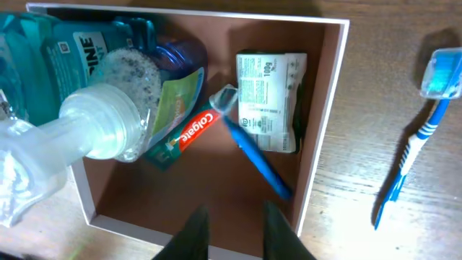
- distance from fingertips to the toothpaste tube @ <162, 154>: 18.9 cm.
- side shift to align with the mouthwash bottle @ <53, 49>: Left by 9.8 cm.
- the mouthwash bottle @ <53, 49> forward offset from the fingertips along the gripper's pointing direction: 6.3 cm.
